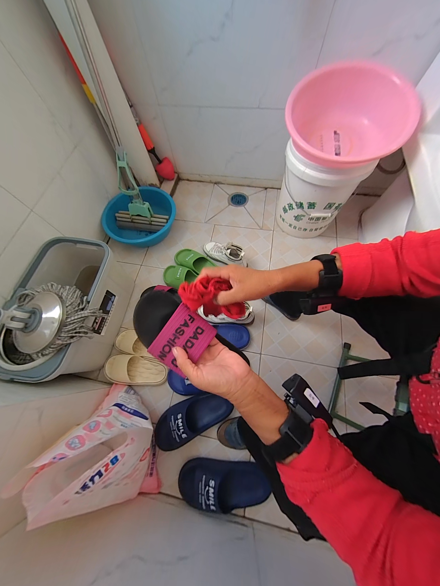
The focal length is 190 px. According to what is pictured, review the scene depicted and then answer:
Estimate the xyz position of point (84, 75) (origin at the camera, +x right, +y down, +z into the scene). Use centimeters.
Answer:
(-47.0, -75.5, 64.7)

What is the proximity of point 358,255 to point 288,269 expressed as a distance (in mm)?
107

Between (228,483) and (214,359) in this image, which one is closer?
(214,359)

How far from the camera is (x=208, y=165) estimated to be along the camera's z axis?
1046mm

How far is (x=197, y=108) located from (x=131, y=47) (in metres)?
0.272

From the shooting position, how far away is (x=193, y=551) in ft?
1.424

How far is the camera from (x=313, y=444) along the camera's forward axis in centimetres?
22.5

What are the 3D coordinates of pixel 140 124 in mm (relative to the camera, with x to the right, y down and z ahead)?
(-366, -778, 861)

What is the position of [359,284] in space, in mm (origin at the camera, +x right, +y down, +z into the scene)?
(223, -13, 297)

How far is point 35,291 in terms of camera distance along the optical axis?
54.3cm

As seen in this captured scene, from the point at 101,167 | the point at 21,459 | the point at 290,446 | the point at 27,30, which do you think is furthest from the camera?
the point at 101,167

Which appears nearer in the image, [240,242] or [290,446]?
[290,446]

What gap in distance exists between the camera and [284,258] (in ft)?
2.893

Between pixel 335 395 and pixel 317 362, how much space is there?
0.119 metres

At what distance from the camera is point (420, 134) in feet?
1.931

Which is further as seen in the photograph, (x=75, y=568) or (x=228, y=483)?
(x=228, y=483)

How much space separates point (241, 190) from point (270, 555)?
4.552ft

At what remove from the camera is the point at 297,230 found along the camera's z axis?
0.873m

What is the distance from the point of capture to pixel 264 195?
1050mm

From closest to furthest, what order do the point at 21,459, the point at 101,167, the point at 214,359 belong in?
1. the point at 214,359
2. the point at 21,459
3. the point at 101,167

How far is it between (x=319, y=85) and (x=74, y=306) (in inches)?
40.06

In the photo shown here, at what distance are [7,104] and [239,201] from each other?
910 millimetres

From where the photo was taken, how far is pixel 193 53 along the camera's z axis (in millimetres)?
642
